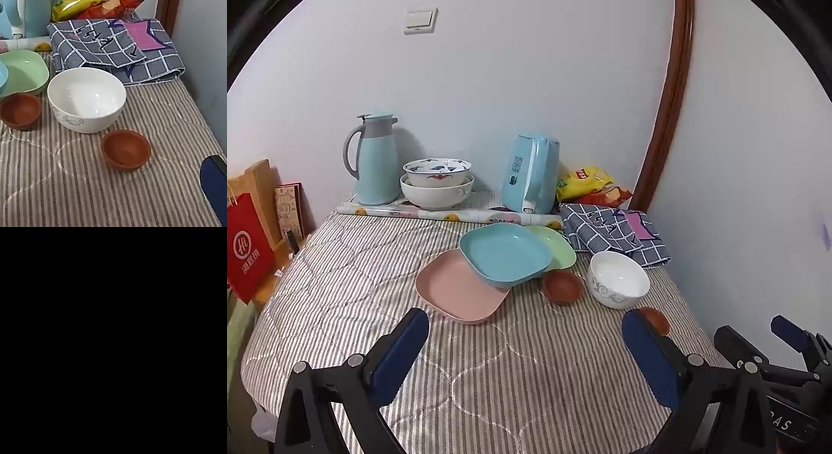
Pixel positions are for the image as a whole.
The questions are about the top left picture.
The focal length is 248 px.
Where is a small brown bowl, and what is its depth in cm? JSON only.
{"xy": [125, 147], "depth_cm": 36.0}
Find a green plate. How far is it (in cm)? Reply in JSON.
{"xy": [26, 70], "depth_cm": 50.8}
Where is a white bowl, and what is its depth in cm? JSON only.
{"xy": [86, 98], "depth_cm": 42.5}
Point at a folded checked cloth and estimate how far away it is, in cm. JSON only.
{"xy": [115, 48], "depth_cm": 53.1}
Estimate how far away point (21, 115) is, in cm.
40.0
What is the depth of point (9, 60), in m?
0.512
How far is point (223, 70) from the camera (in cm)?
54.2
